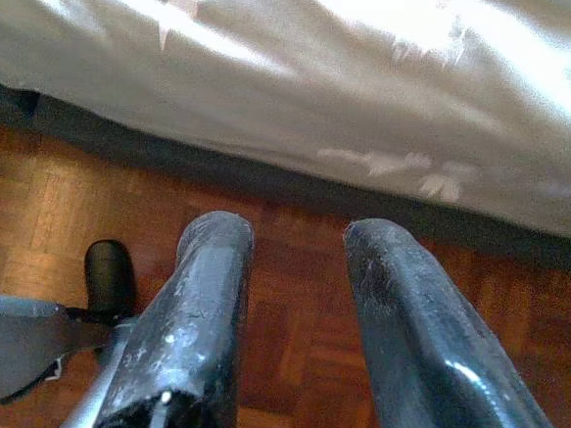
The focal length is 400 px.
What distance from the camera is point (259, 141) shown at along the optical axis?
359 millimetres

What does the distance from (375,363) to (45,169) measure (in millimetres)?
713

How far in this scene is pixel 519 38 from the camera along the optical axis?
25.3 cm

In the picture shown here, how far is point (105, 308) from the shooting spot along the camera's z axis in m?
0.624

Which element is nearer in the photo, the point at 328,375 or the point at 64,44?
the point at 64,44

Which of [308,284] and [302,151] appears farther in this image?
[308,284]

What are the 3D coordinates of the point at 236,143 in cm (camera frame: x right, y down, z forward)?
(-4.9, -6.8, 38.0)

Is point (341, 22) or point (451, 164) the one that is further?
point (451, 164)

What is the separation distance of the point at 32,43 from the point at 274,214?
0.471m

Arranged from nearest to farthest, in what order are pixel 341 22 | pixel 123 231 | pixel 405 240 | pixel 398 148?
pixel 405 240
pixel 341 22
pixel 398 148
pixel 123 231

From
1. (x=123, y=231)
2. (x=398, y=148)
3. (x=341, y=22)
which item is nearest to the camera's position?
(x=341, y=22)

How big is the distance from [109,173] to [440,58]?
56.4 cm

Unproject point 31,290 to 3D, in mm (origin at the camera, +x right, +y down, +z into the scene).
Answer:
(-425, 128, 641)

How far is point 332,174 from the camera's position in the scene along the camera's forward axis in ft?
1.338

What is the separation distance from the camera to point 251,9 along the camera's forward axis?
0.813 ft

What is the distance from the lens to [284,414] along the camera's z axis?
704mm

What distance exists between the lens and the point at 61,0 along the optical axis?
243 mm

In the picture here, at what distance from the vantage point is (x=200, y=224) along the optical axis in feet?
0.282

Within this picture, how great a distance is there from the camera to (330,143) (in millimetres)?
337

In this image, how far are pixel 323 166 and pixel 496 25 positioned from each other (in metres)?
0.182

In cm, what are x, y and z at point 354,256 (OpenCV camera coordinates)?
(1.7, 1.1, 9.7)

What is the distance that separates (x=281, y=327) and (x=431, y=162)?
461mm

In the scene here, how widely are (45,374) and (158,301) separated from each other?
0.486 meters
